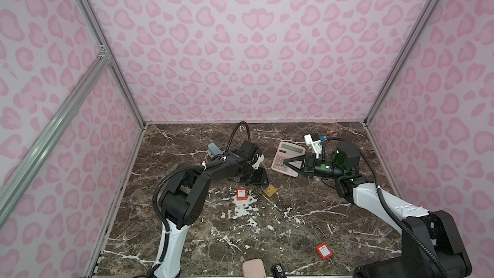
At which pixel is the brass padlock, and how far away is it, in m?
(270, 190), 0.968 m
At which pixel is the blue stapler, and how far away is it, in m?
(214, 150), 1.044 m
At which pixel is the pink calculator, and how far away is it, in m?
(286, 150), 1.080 m
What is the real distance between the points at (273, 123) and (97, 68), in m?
0.792
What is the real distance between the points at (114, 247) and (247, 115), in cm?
80.3
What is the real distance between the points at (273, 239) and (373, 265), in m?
0.329
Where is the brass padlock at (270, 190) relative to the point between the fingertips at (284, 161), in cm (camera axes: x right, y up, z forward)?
-2.9, -13.2, 16.5
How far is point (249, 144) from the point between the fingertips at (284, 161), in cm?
13.6
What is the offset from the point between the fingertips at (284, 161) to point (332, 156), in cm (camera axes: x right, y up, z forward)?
13.7, 2.1, -6.3
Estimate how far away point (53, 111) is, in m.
0.717
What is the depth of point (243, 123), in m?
0.890
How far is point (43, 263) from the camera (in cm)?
68.1
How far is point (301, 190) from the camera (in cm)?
98.4
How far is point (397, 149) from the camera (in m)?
1.069
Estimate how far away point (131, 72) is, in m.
1.044
